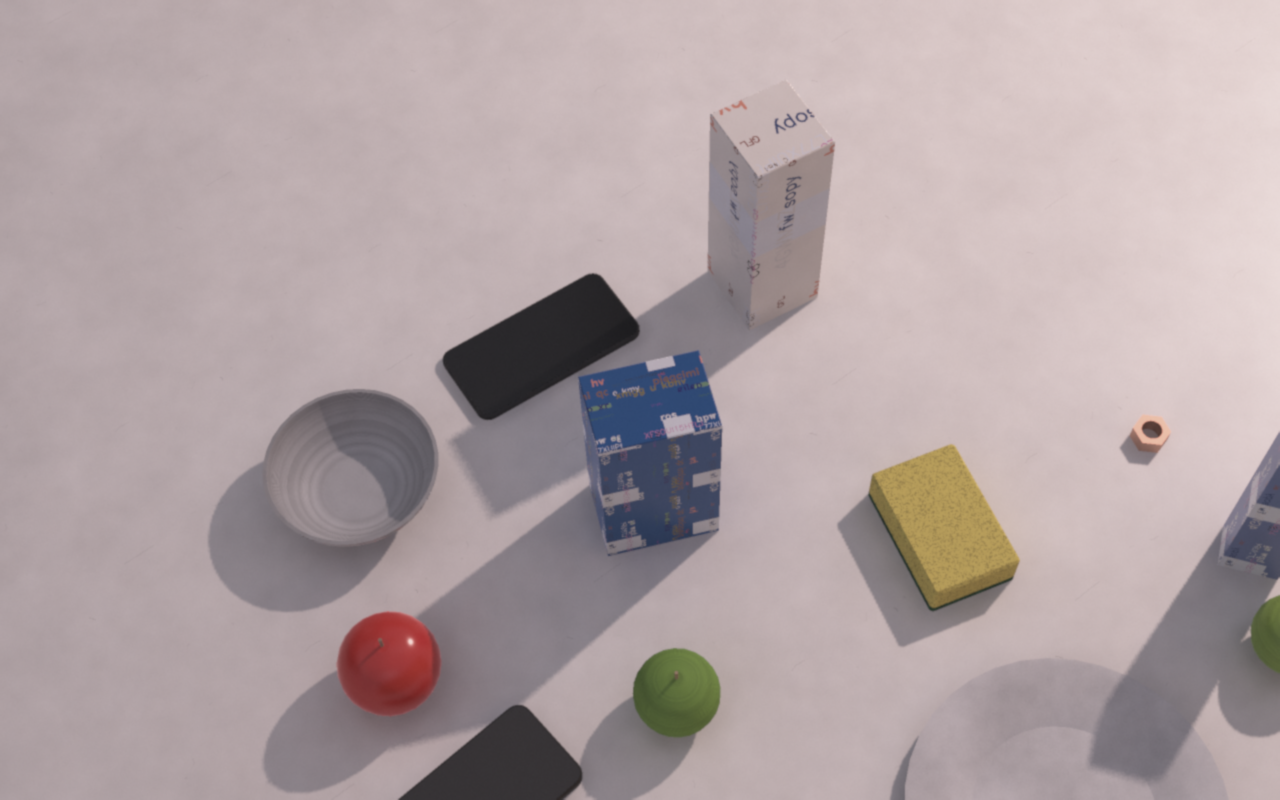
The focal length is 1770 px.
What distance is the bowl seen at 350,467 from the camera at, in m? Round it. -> About 1.4 m
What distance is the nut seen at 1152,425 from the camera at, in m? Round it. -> About 1.4 m
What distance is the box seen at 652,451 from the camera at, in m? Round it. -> About 1.2 m
